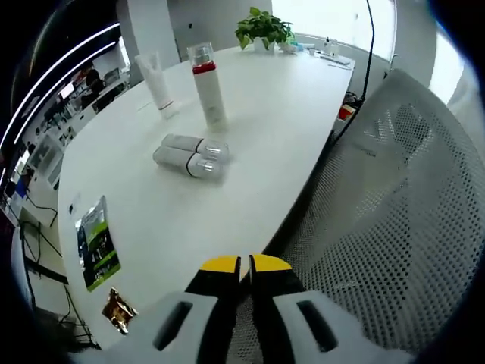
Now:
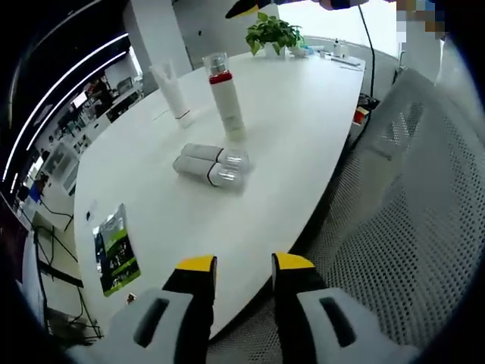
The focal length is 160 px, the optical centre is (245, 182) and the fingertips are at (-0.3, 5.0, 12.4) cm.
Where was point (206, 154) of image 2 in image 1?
[186, 144]
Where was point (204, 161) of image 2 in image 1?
[184, 151]
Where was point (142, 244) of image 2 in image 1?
[122, 236]
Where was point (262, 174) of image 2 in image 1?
[242, 165]
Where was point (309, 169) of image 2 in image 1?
[290, 163]
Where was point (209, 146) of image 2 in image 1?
[189, 137]
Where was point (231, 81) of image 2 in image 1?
[214, 71]
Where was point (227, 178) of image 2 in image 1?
[206, 169]
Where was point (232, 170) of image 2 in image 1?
[211, 160]
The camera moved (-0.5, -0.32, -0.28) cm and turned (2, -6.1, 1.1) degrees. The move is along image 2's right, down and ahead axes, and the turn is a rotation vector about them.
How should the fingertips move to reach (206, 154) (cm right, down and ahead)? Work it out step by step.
Same point in image 1: (186, 144)
Lens distortion: small
With the camera's turn undone = (186, 144) rotated by (-2, 6.1, -1.1) degrees = (204, 152)
Disparity in x = 204 - 206 = -2 px, too small to triangulate
Depth by eye ~ 24.3 cm
Right of the camera ~ -6.1 cm
Down from the camera ~ -4.4 cm
From the fingertips = (right, down, depth) - fingertips = (-6.1, -4.4, 24.3) - (-0.3, 5.0, 12.4) = (-5.8, -9.4, 11.9) cm
Between the fingers? no
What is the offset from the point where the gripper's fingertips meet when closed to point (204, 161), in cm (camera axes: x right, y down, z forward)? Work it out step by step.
Same point in image 1: (184, 151)
Lens distortion: small
With the camera's turn undone = (184, 151) rotated by (-2, 6.1, -1.1) degrees = (203, 159)
Disparity in y = 159 - 161 = -2 px, too small to triangulate
Depth by eye ~ 23.6 cm
Right of the camera = (x - centre x) * depth / focal length = (204 - 245) * 23.6 / 160 = -6.0 cm
Down from the camera = (y - centre y) * depth / focal length = (161 - 182) * 23.6 / 160 = -3.1 cm
From the fingertips = (right, down, depth) - fingertips = (-6.0, -3.1, 23.6) - (-0.3, 5.0, 12.4) = (-5.7, -8.1, 11.2) cm
Between the fingers? no
